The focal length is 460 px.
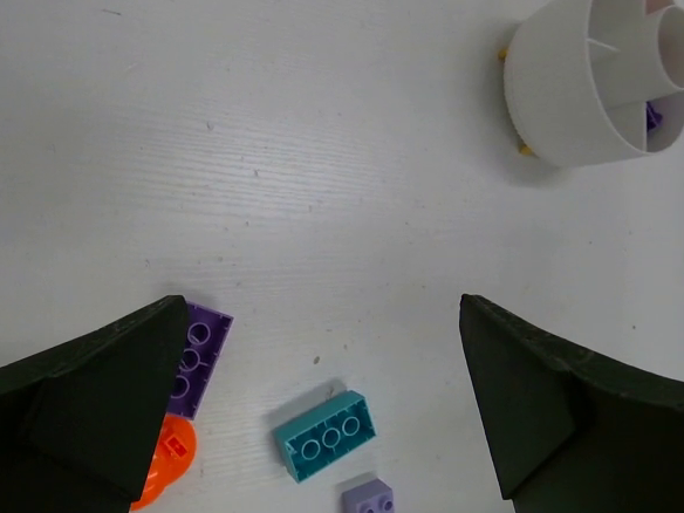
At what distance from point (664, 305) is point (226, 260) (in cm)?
52.2

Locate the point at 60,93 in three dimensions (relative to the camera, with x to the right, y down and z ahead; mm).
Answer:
(-157, -91, 251)

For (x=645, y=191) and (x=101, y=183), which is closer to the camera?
(x=101, y=183)

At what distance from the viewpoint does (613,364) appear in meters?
0.086

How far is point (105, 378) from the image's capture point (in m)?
0.099

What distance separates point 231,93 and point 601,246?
0.405 meters

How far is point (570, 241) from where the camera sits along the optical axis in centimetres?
45.9

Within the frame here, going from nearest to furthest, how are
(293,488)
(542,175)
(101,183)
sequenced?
(101,183), (293,488), (542,175)

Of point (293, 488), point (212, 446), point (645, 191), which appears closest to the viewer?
point (212, 446)

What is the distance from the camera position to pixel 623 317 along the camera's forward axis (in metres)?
0.502

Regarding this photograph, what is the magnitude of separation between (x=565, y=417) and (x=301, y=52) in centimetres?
30.2

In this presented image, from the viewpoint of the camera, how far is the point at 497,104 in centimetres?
41.1

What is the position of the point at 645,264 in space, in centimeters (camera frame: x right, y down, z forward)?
(34.8, 0.9, 52.3)

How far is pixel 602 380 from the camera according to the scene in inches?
3.05

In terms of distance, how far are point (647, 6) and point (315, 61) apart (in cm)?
28.7

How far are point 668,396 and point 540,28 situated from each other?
38.0 centimetres

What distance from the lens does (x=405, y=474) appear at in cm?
36.1

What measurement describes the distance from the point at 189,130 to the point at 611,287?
17.80 inches

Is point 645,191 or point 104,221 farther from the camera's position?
point 645,191

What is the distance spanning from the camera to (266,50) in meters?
0.308

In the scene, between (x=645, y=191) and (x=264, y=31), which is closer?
(x=264, y=31)

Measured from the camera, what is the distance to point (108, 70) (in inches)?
10.33

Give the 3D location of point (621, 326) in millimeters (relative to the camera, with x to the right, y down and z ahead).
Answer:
(305, 76, 499)
